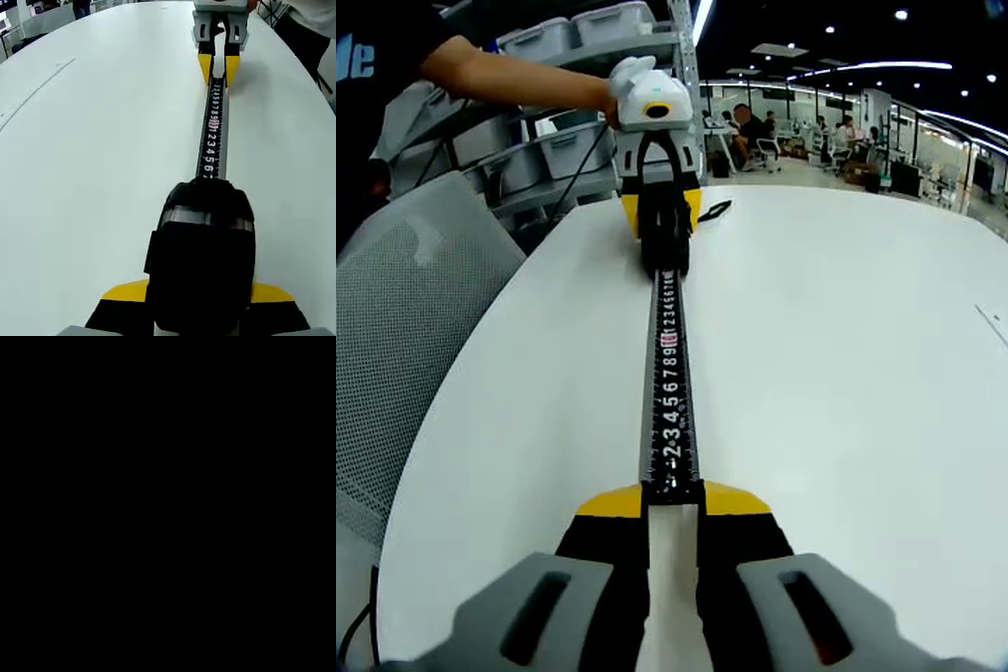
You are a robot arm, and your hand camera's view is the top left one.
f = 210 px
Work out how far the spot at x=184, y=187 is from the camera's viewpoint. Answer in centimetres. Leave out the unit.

9.9

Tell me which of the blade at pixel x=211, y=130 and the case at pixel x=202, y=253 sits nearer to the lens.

case

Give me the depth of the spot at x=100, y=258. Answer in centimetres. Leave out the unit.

15.5

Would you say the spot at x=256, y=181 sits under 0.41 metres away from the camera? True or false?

True

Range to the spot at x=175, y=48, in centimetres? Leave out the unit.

45.3

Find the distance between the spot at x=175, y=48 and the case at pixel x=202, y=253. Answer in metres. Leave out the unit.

0.494

